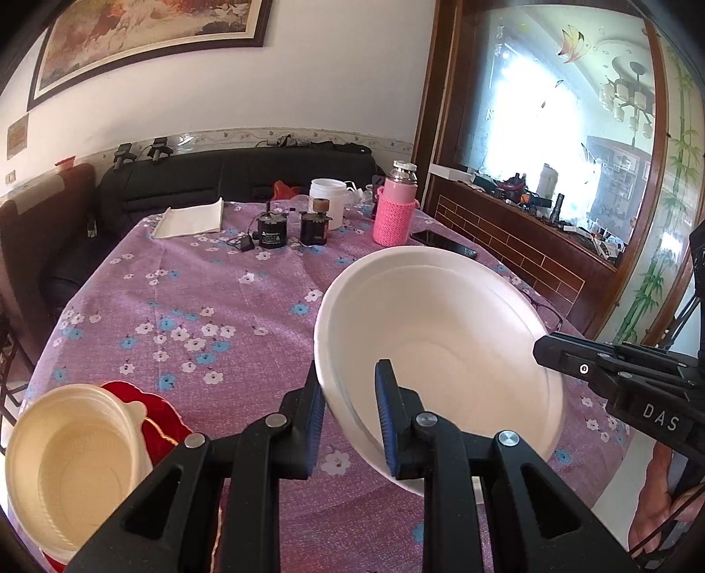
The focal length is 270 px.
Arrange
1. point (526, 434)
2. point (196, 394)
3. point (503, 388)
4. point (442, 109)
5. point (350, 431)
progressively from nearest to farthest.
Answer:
point (350, 431) → point (526, 434) → point (503, 388) → point (196, 394) → point (442, 109)

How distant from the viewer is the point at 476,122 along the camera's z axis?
4.297 ft

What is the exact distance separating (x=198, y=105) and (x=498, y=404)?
75.40 inches

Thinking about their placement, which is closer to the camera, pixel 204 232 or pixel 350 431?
pixel 350 431

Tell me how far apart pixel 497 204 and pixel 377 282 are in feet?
3.96

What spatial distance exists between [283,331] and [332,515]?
21.8cm

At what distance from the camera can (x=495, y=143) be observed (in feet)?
4.05

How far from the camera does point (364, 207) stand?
78.9 cm

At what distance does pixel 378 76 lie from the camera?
1.44 metres

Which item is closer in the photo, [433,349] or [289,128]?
[433,349]

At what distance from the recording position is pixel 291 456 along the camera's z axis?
6.7cm

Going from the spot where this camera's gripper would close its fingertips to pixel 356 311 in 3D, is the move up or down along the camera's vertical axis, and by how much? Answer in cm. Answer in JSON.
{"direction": "up", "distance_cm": 2.7}

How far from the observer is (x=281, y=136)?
4.936 feet

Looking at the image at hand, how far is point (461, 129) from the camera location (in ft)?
4.44

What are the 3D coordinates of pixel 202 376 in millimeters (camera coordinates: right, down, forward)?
(-157, 84, 248)

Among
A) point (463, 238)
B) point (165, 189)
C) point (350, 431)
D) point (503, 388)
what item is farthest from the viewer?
point (165, 189)

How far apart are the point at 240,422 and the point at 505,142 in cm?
169.1

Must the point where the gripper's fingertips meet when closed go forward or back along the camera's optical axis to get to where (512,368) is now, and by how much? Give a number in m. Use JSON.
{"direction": "forward", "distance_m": 0.024}

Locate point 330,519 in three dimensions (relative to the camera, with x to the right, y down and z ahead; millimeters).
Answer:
(-15, 166, 153)

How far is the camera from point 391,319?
0.16 m

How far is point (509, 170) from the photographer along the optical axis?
118.6 centimetres

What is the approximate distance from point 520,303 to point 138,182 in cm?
173.9

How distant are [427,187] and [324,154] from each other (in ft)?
2.26

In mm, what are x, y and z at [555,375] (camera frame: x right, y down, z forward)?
(129, 50, 130)

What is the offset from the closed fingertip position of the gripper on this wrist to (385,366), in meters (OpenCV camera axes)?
(0.015, -0.005, -0.020)

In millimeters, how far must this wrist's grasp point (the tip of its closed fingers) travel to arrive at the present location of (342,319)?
25

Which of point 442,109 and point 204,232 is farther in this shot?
point 442,109
